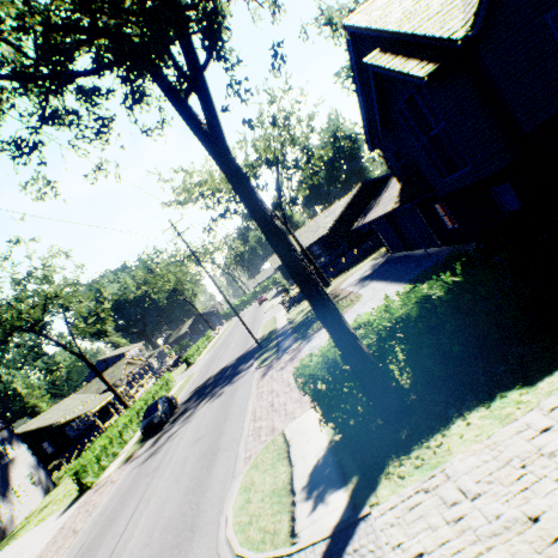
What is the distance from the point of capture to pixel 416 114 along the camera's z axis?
16954mm

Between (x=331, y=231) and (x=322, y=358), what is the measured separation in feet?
131

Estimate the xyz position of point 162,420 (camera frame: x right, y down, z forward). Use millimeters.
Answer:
(-8196, 10022, 25742)

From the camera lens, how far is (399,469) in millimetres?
7263

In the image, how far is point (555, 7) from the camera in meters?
12.5

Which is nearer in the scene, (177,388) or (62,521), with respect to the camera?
(62,521)

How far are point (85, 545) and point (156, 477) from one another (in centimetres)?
358

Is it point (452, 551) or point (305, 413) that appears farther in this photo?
point (305, 413)

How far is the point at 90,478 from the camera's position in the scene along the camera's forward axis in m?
22.7

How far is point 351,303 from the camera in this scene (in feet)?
79.1

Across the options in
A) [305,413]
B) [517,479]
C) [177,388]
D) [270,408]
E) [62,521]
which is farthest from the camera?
[177,388]

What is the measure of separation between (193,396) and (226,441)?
618 inches

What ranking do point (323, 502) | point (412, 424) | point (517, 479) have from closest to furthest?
point (517, 479)
point (323, 502)
point (412, 424)

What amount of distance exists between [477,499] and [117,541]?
12.4m

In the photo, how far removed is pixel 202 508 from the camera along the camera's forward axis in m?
10.8

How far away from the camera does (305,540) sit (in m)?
6.80

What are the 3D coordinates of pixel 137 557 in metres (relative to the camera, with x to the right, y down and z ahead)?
(-4.23, 8.31, 10.49)

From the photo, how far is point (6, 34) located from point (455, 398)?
1367 cm

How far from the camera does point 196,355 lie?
58614 millimetres

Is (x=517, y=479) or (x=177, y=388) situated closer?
(x=517, y=479)

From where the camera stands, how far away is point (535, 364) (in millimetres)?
7781

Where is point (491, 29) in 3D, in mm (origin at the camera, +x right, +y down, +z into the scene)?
(6341, -7369, 12504)

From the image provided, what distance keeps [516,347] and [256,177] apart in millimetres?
34470
